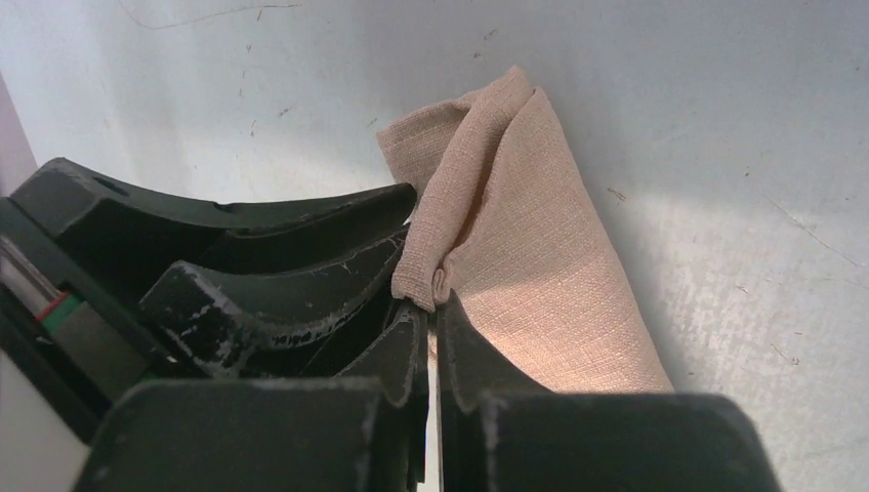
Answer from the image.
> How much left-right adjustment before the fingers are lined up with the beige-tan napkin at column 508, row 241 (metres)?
0.027 m to the right
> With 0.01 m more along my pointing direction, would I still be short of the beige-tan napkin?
yes
